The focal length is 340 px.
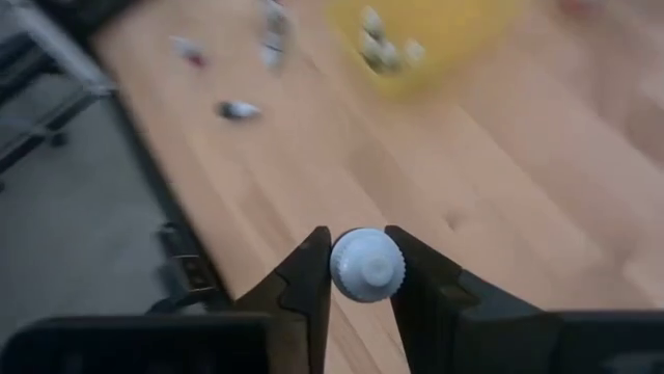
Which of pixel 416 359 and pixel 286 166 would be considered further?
pixel 286 166

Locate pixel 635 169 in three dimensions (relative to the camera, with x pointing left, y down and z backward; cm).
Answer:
(-29.8, -1.7, -32.3)

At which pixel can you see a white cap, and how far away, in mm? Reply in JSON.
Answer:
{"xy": [366, 266], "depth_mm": 77}

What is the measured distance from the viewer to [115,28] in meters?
0.510

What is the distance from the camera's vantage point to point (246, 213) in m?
0.394

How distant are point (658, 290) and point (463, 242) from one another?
0.167 m

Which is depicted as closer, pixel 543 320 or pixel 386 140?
pixel 543 320

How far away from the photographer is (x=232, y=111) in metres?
0.414

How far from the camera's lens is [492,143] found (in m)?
0.356

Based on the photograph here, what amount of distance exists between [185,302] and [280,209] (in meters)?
0.136

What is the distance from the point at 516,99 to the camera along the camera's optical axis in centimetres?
36.3

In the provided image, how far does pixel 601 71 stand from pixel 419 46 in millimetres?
192

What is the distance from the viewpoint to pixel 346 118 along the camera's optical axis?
397 millimetres

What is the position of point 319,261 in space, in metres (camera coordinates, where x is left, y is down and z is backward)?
(0.003, 0.017, -0.079)

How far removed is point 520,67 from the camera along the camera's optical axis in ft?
1.216

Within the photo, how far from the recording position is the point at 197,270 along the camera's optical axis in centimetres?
35.7

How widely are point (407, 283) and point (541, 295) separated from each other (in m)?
0.302

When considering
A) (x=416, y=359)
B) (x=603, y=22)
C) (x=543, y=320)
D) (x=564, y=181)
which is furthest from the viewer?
(x=603, y=22)
